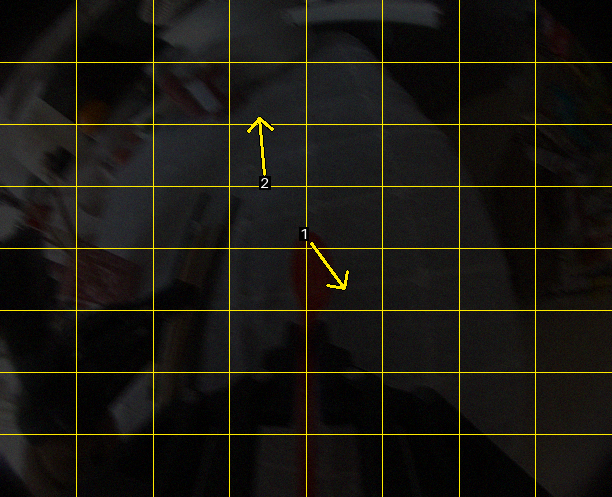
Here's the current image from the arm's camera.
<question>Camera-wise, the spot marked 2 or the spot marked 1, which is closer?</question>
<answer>The spot marked 1 is nearer.</answer>
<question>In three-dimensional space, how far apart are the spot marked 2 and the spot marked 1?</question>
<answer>I get 9.6 inches.</answer>
